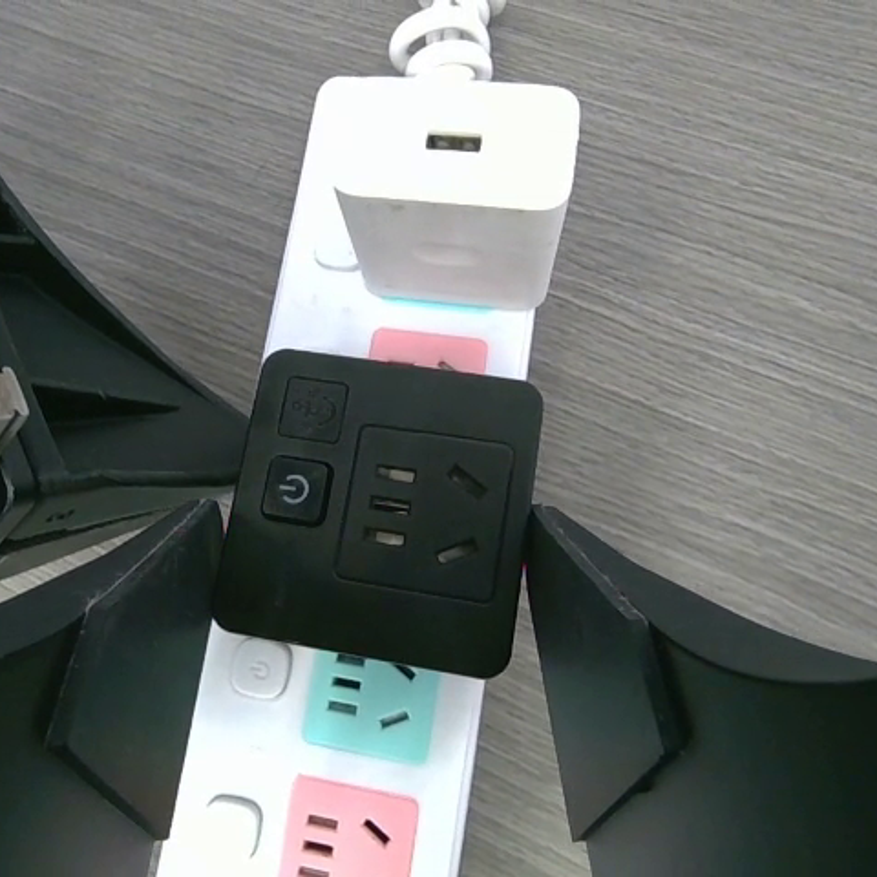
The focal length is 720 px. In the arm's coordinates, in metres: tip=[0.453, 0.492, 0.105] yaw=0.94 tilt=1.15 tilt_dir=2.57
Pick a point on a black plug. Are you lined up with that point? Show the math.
Black plug: pixel (384, 503)
Where the gripper would land if it went straight down: (371, 523)
Offset right in the image ≈ 0.004 m
Offset up in the image ≈ 0.002 m
Image right, in the arm's axes = (cos(yaw), sin(yaw)) = (cos(0.94), sin(0.94)) = (0.590, 0.808)
Image up, in the arm's axes = (-sin(yaw), cos(yaw)) = (-0.808, 0.590)
Move = offset right × image right + offset up × image up = 0.004 × (0.590, 0.808) + 0.002 × (-0.808, 0.590) = (0.001, 0.004) m
Goal = tip + move = (0.453, 0.492) + (0.001, 0.004) = (0.454, 0.496) m
Length of the move = √(0.001² + 0.004²) = 0.004 m
Lined up (within 0.02 m)? 0.004 < 0.02, so yes
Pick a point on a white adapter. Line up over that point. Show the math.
White adapter: pixel (452, 174)
Where the gripper would land if it went straight down: (371, 523)
Offset right in the image ≈ 0.019 m
Offset up in the image ≈ 0.073 m
Image right, in the arm's axes = (cos(yaw), sin(yaw)) = (cos(0.94), sin(0.94)) = (0.590, 0.808)
Image up, in the arm's axes = (-sin(yaw), cos(yaw)) = (-0.808, 0.590)
Move = offset right × image right + offset up × image up = 0.019 × (0.590, 0.808) + 0.073 × (-0.808, 0.590) = (-0.048, 0.058) m
Goal = tip + move = (0.453, 0.492) + (-0.048, 0.058) = (0.405, 0.550) m
Length of the move = √((-0.048)² + 0.058²) = 0.075 m
Lined up to begin with (within 0.02 m)? 0.075 ≥ 0.02, so no
